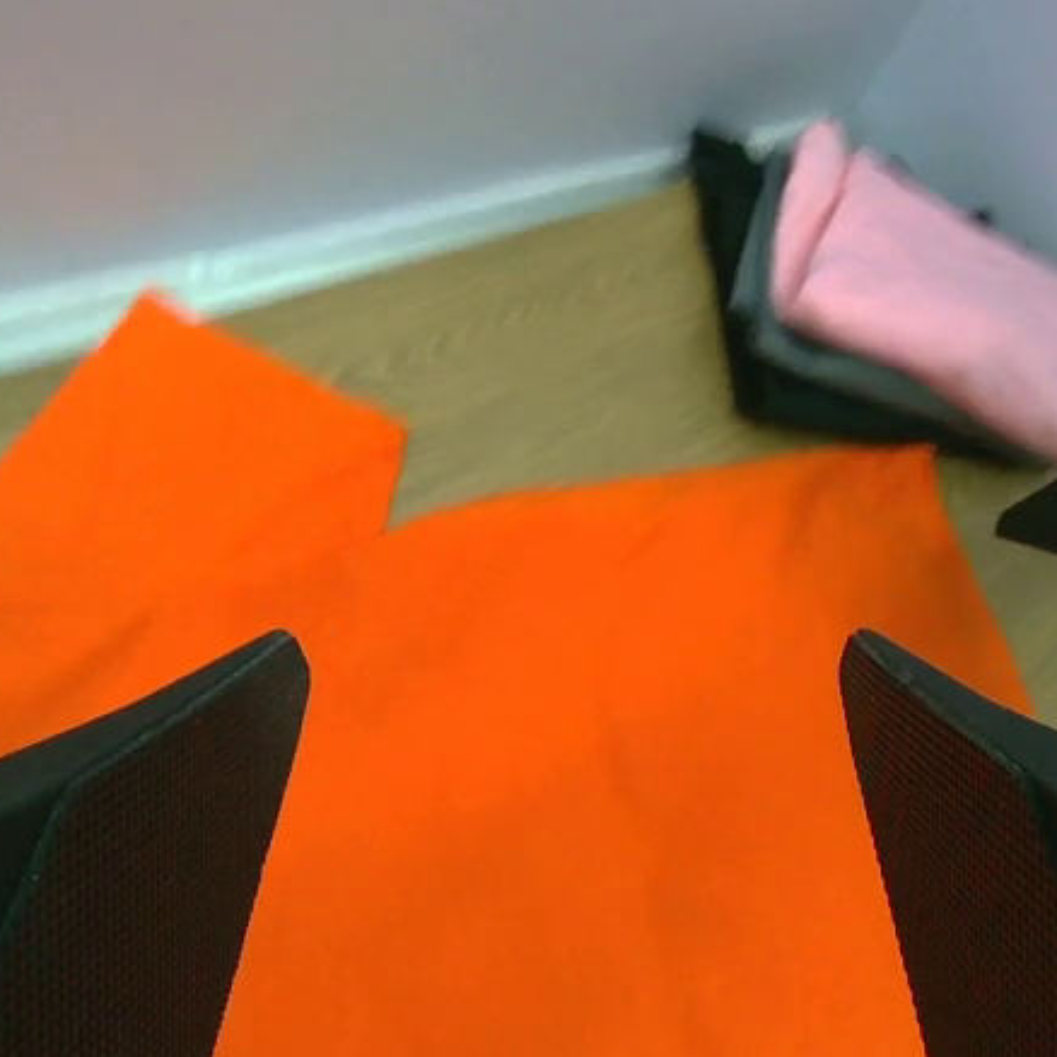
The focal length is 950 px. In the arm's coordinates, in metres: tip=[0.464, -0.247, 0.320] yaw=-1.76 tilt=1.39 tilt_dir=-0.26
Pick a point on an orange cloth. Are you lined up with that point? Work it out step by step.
Orange cloth: pixel (570, 869)
Going straight down, the gripper lands at: (340, 900)
Offset right in the image ≈ 0.100 m
Offset up in the image ≈ 0.018 m
Image right, in the arm's axes = (cos(yaw), sin(yaw)) = (cos(-1.76), sin(-1.76)) = (-0.188, -0.982)
Image up, in the arm's axes = (-sin(yaw), cos(yaw)) = (0.982, -0.188)
Move = offset right × image right + offset up × image up = 0.100 × (-0.188, -0.982) + 0.018 × (0.982, -0.188) = (-0.001, -0.102) m
New position = tip + move = (0.464, -0.247) + (-0.001, -0.102) = (0.463, -0.349) m
Length of the move = √((-0.001)² + (-0.102)²) = 0.102 m
Lined up (within 0.02 m)? 0.102 ≥ 0.02, so no
